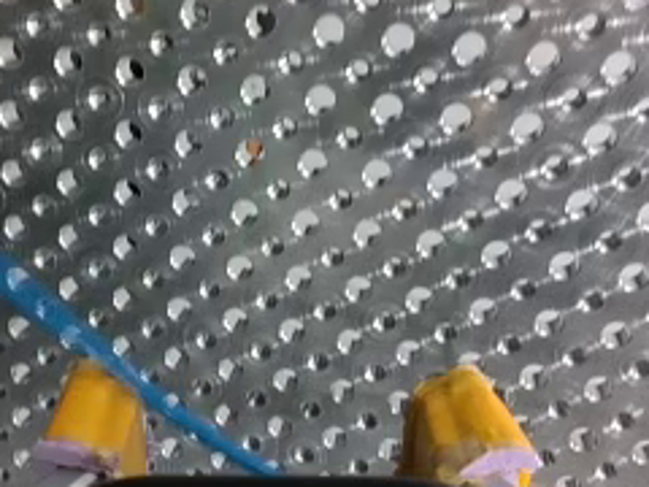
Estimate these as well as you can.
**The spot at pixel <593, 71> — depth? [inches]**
That's 9.1 in.

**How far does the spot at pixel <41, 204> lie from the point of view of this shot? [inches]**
The camera is 10.7 in from the spot at pixel <41, 204>.

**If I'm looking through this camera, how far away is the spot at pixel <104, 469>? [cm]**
Its depth is about 11.6 cm.

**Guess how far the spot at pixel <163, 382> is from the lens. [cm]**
That's 29.1 cm.

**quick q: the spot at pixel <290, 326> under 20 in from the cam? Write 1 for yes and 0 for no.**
1

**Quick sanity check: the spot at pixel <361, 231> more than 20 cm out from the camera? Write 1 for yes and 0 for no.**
1

